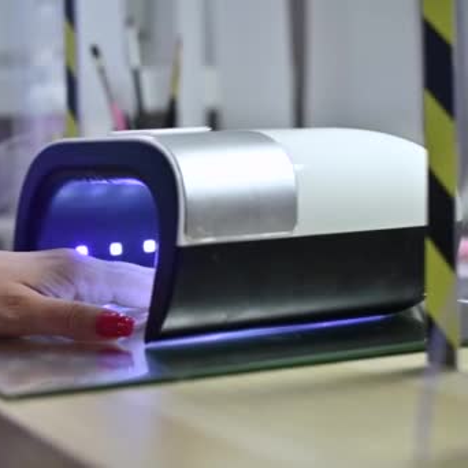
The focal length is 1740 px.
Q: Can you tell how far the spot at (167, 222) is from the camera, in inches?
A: The depth is 34 in.
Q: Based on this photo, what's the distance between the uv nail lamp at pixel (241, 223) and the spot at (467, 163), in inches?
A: approx 5 in
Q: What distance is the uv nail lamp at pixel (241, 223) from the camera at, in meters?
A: I'd say 0.87 m.
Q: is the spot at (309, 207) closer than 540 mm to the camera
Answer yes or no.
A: No.
